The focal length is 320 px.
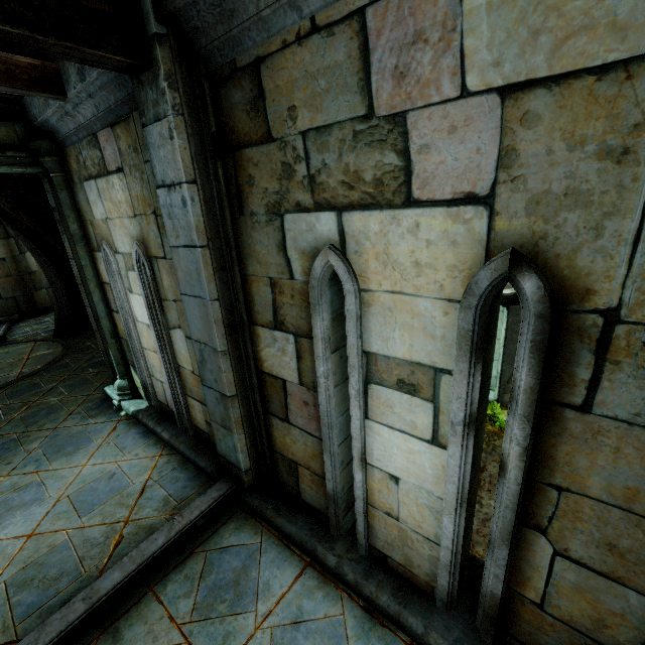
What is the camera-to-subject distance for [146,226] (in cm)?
337

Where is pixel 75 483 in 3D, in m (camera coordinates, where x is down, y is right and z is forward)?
(1.94, -2.98, 3.88)

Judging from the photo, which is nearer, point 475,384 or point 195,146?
point 475,384

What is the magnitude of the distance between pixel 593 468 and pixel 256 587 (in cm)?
264

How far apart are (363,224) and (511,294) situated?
11.6 meters

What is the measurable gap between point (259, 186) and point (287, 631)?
126 inches

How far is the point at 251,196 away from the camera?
226 centimetres

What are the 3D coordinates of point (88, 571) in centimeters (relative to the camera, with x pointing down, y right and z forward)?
(223, -210, 289)

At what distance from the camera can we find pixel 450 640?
2.16 m

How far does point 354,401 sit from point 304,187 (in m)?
1.42

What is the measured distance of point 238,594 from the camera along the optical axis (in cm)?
264

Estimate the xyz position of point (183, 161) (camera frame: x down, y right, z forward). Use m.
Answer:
(-1.16, -1.00, 2.33)

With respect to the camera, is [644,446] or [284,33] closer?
[644,446]

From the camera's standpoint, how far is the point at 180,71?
218cm

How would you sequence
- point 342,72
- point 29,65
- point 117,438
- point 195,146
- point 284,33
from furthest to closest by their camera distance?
point 117,438 > point 29,65 > point 195,146 > point 284,33 > point 342,72

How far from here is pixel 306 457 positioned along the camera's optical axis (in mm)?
2859

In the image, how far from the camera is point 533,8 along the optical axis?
3.67ft

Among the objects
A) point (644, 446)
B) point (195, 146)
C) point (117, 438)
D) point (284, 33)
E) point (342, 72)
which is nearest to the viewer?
point (644, 446)

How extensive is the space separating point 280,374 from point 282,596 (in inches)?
69.8

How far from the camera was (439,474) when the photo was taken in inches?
78.8

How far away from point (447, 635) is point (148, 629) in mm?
2200

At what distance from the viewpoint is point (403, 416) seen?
2.04 meters

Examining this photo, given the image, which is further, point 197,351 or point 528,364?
point 197,351
